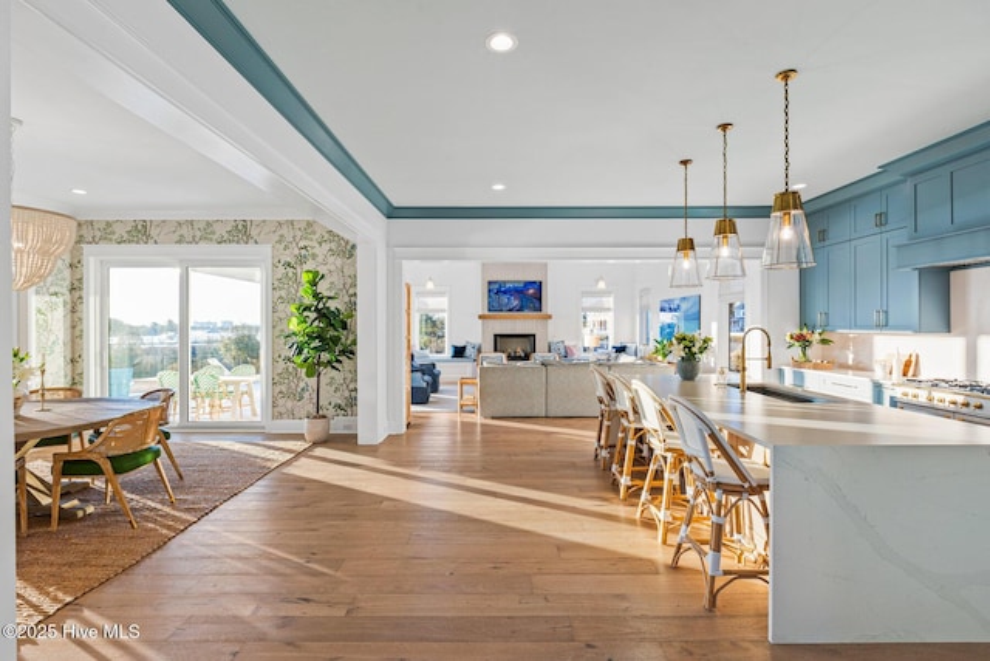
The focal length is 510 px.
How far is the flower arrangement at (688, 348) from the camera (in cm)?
398.6
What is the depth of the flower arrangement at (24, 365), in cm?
340.2
